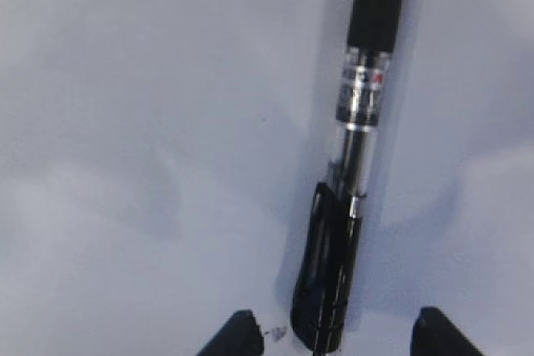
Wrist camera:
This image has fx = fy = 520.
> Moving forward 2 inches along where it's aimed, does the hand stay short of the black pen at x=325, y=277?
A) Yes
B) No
B
